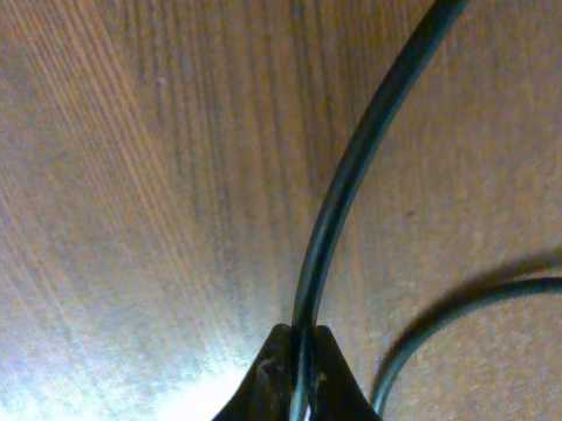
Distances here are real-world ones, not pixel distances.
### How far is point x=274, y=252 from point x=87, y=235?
61 millimetres

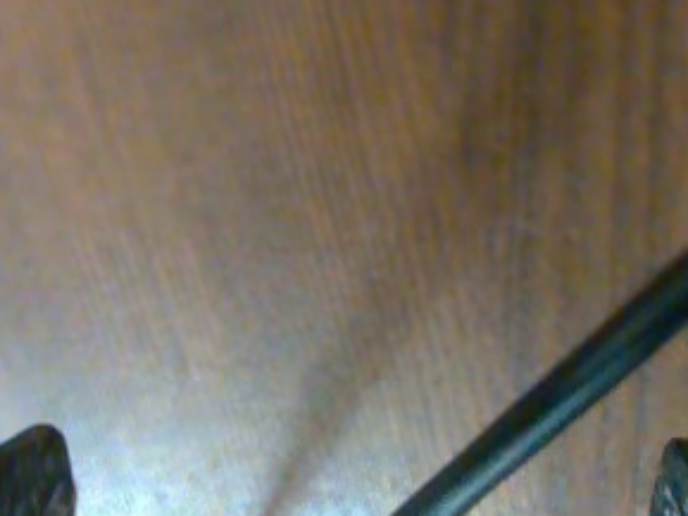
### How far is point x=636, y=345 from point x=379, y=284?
44 millimetres

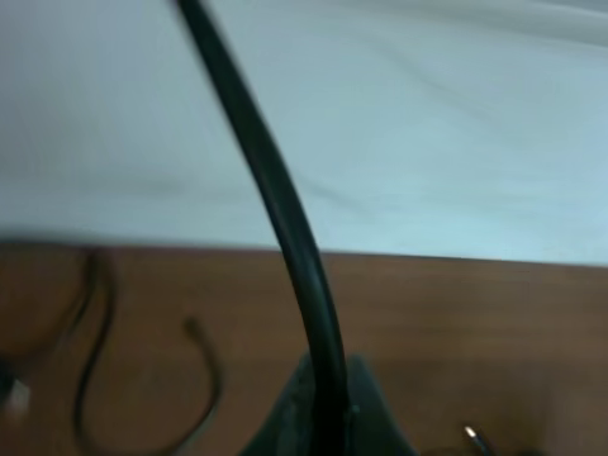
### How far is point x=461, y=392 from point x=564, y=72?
386 millimetres

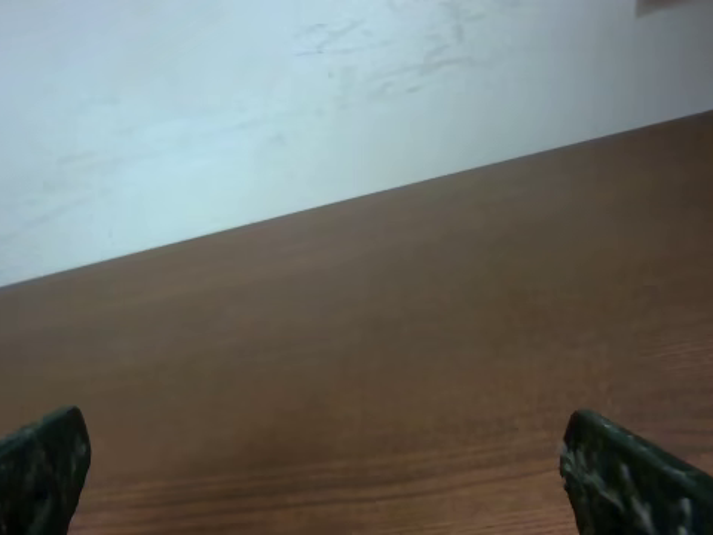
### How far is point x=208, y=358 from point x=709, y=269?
401 millimetres

